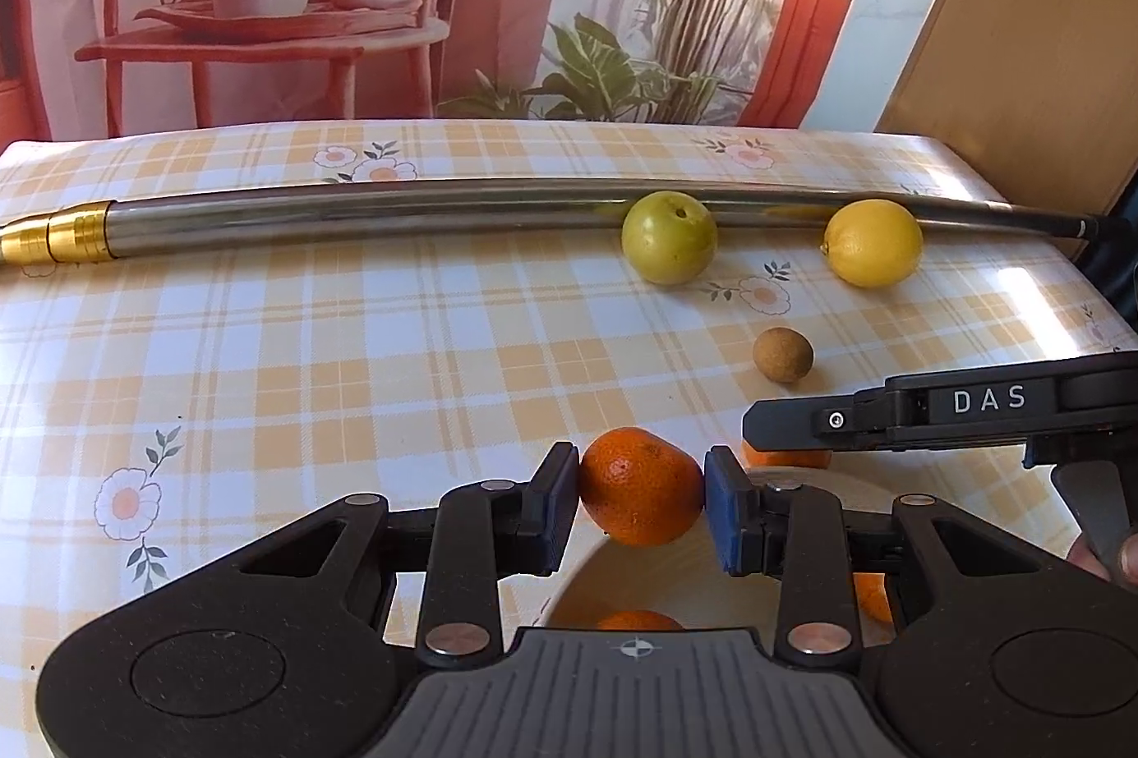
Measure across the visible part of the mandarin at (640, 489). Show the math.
Real size: about 2.8 cm
Edge pixels: (640, 429), (640, 547)
Size in the image = 547 - 429 = 118 px
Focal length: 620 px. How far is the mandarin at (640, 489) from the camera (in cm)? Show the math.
Distance = focal length * real size / size in the image = 620 * 2.8 / 118 = 14.7 cm
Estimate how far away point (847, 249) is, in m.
0.34
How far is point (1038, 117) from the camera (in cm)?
58.1
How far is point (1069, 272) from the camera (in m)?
0.48
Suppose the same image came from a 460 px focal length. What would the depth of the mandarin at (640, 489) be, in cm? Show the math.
Distance = focal length * real size / size in the image = 460 * 2.8 / 118 = 10.9 cm
